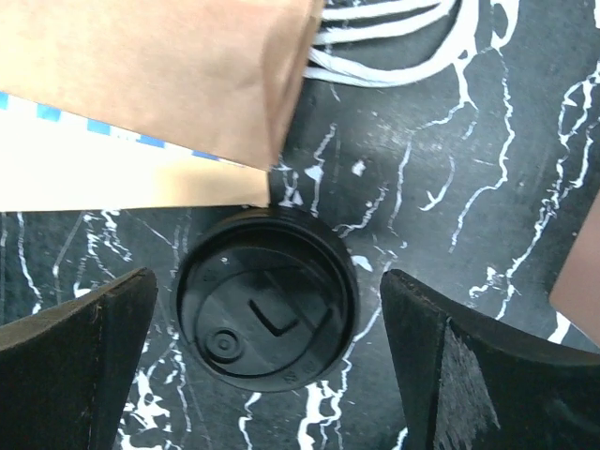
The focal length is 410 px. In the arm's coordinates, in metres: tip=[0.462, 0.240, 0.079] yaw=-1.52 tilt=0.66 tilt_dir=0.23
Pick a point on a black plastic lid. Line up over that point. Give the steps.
Black plastic lid: pixel (266, 312)
Spot straight below the gripper: (274, 260)
Gap right in the picture ~ -0.004 m
Gap up in the picture ~ -0.025 m
Picture right, in the arm's axes = (cos(yaw), sin(yaw)) = (cos(-1.52), sin(-1.52)) = (0.051, -0.999)
Picture up, in the arm's axes = (-sin(yaw), cos(yaw)) = (0.999, 0.051)
Move = gap right * picture right + gap up * picture up = -0.004 * (0.051, -0.999) + (-0.025) * (0.999, 0.051) = (-0.025, 0.003) m
Target = tip + move = (0.462, 0.240) + (-0.025, 0.003) = (0.437, 0.243) m
Length of the move = sqrt((-0.025)**2 + 0.003**2) = 0.025 m
Lined up already (within 0.02 m)? 0.025 >= 0.02, so no
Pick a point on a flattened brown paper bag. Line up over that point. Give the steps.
Flattened brown paper bag: pixel (104, 66)
Spot straight below the gripper: (274, 260)
Gap right in the picture ~ -0.057 m
Gap up in the picture ~ 0.075 m
Picture right, in the arm's axes = (cos(yaw), sin(yaw)) = (cos(-1.52), sin(-1.52)) = (0.051, -0.999)
Picture up, in the arm's axes = (-sin(yaw), cos(yaw)) = (0.999, 0.051)
Move = gap right * picture right + gap up * picture up = -0.057 * (0.051, -0.999) + 0.075 * (0.999, 0.051) = (0.072, 0.061) m
Target = tip + move = (0.462, 0.240) + (0.072, 0.061) = (0.534, 0.301) m
Length of the move = sqrt(0.072**2 + 0.061**2) = 0.094 m
Lined up already (within 0.02 m)? 0.094 >= 0.02, so no
